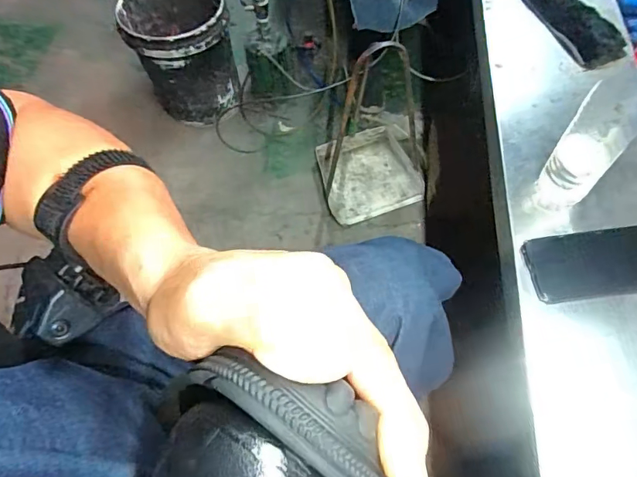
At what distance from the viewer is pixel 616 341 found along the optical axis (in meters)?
0.477

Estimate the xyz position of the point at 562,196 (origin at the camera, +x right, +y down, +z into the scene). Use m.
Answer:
(0.319, -0.055, 0.565)

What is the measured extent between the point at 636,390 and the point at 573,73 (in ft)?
1.576

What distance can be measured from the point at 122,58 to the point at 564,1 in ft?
5.998

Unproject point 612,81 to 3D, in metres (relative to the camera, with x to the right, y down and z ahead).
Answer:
(0.294, -0.157, 0.427)

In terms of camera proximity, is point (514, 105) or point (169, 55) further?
point (169, 55)

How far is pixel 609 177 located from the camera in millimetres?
577

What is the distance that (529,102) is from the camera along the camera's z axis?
2.168ft

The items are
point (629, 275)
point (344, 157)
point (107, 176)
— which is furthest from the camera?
point (344, 157)

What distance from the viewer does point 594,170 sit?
0.500 meters

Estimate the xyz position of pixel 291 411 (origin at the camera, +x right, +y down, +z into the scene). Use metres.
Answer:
(-0.008, 0.055, 0.145)

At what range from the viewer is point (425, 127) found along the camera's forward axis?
4.981 feet

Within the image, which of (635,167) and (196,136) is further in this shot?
(196,136)

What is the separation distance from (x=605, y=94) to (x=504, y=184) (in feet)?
0.610

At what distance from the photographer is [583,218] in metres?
0.562

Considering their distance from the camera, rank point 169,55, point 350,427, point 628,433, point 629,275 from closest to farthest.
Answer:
1. point 350,427
2. point 628,433
3. point 629,275
4. point 169,55

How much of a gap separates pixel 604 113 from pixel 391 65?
1489 mm

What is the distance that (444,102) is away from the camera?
145.1 centimetres

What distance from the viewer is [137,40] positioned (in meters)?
1.458

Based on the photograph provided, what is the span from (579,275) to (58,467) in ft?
1.722

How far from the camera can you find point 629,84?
0.408 m

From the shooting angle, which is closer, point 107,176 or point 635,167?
point 107,176

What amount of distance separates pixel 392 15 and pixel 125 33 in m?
0.847
